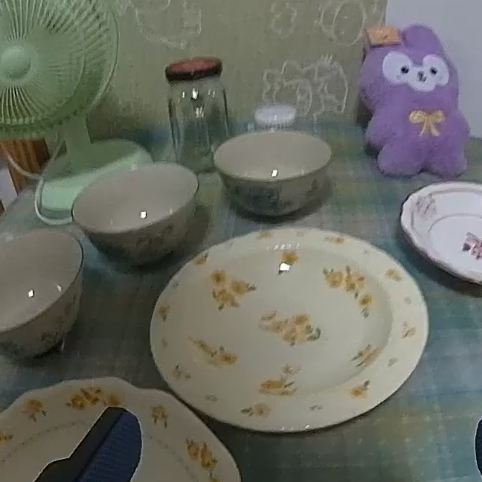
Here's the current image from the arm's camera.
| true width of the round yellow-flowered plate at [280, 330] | 0.202 metres. |
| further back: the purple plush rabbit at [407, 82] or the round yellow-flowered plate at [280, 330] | The purple plush rabbit. |
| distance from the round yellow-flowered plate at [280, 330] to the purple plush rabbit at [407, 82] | 0.366 metres. |
